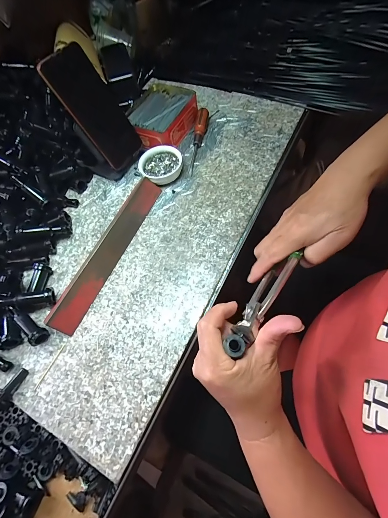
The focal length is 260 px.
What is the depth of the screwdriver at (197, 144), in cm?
46.7
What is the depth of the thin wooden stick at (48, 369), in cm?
33.6
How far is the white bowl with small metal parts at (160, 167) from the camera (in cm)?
44.8
